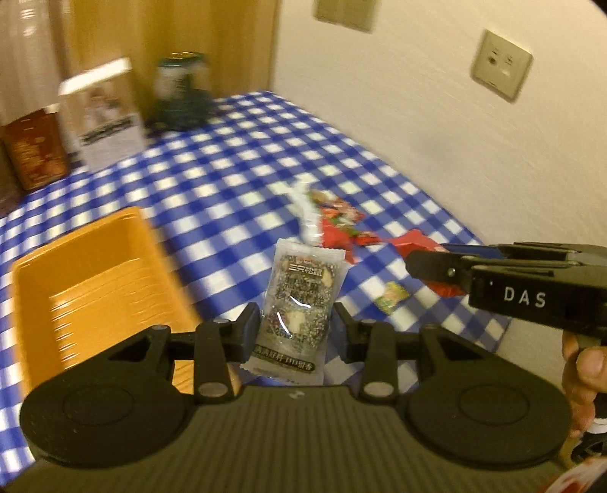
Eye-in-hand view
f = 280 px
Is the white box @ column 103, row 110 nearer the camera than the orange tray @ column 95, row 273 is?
No.

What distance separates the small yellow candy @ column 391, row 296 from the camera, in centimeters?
Depth: 34.3 centimeters.

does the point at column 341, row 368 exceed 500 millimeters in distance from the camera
No.

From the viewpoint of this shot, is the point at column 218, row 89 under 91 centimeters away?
Yes.

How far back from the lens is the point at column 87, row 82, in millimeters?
It's roughly 324 millimeters from the lens.

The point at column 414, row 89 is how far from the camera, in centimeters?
Close to 41.7 centimeters.

